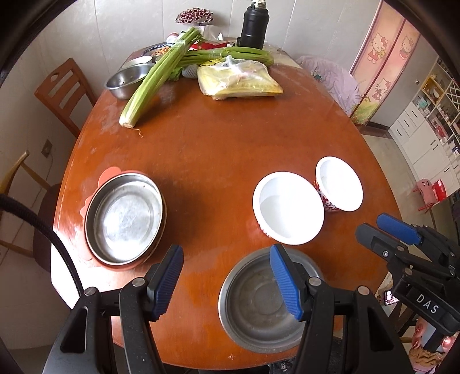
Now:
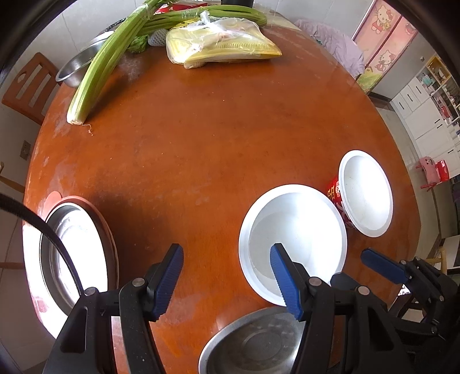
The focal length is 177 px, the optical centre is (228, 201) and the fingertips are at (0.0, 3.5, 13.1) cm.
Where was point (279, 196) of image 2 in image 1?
[274, 178]
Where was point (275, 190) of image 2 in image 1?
[271, 175]
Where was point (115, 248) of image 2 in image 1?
[165, 208]
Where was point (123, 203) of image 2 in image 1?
[169, 183]
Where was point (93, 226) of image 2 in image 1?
[153, 190]
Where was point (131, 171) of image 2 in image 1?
[175, 164]
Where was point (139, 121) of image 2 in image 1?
[181, 132]
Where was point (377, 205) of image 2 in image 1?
[350, 195]
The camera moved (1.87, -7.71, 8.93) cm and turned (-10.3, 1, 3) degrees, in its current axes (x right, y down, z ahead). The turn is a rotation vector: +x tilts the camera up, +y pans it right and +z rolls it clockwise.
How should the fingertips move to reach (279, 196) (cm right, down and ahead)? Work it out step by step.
Same point in image 1: (274, 178)
Lens distortion: small
Without the rotation = (274, 178) rotated by (10.3, -1, -3) degrees = (270, 142)
Parallax in y = 142 - 196 = -54 px
Pixels from centre = 142 - 201 = -59 px
Depth = (focal length * move down - pixels from centre * move ahead) / parallax = (177 * (-7.71) - (-59) * 8.93) / (-54) = (-1364.67 - (-526.87)) / (-54) = -837.8 / (-54) = 15.5 cm
Right of the camera: about 4.6 cm
Down from the camera: about -0.4 cm
Offset = (right, down, depth) - fingertips = (4.6, -0.4, 15.5) - (0.0, 3.5, 13.1) = (4.6, -3.9, 2.4) cm
If I closed now, would that point be between the fingertips? no
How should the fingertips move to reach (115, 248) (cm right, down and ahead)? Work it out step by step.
Same point in image 1: (165, 208)
Lens distortion: too large to triangulate
Depth: about 14.6 cm
Right of the camera: about -11.3 cm
Down from the camera: about 4.7 cm
Offset = (right, down, depth) - fingertips = (-11.3, 4.7, 14.6) - (0.0, 3.5, 13.1) = (-11.3, 1.2, 1.5) cm
If I closed now, would that point be between the fingertips? no
